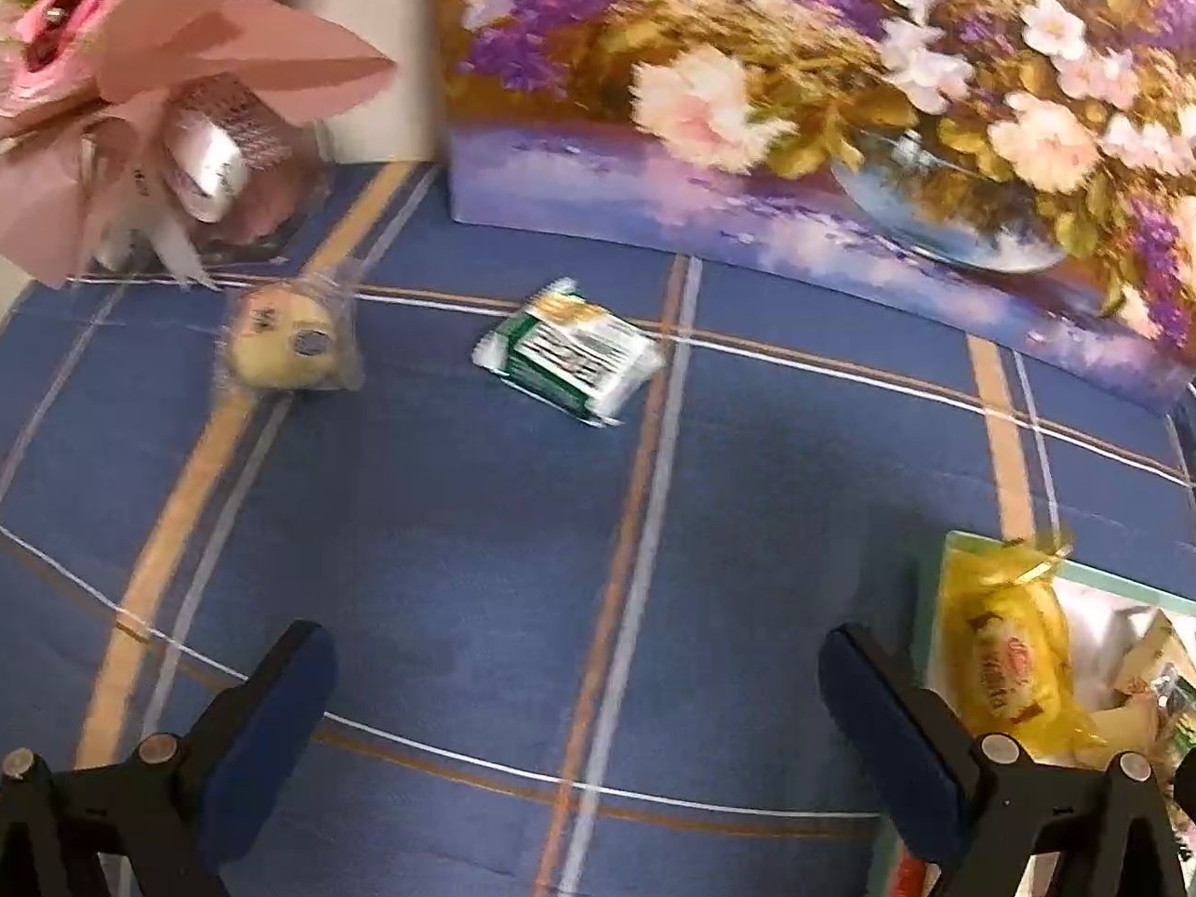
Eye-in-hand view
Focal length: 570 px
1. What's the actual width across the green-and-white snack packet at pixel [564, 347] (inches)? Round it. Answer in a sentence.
A grasp on the green-and-white snack packet at pixel [564, 347] requires a jaw opening of about 3 inches.
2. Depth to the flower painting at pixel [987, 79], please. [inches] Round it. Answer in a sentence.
The flower painting at pixel [987, 79] is at a depth of 7 inches.
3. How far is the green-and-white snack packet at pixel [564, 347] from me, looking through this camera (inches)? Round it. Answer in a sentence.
The estimated depth of the green-and-white snack packet at pixel [564, 347] from the camera is 10 inches.
